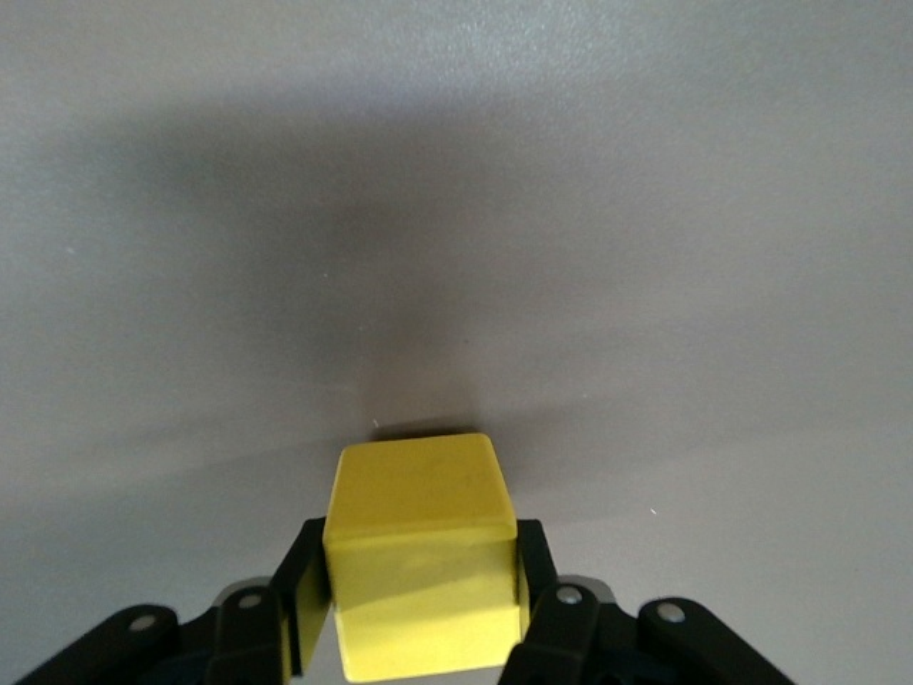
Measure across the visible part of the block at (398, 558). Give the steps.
Actual span ≈ 4.9 cm
Opposite edges: (328, 567), (515, 544)
Apparent span = sqrt((515 - 328)^2 + (567 - 544)^2) = 188 px
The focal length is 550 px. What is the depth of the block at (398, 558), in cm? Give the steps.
Depth = focal length * actual span / apparent span = 550 * 4.9 / 188 = 14.3 cm
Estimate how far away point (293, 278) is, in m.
0.169
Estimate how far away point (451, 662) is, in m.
0.154
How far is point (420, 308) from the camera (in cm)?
17.5
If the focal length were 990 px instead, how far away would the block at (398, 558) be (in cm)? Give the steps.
Depth = focal length * actual span / apparent span = 990 * 4.9 / 188 = 25.8 cm
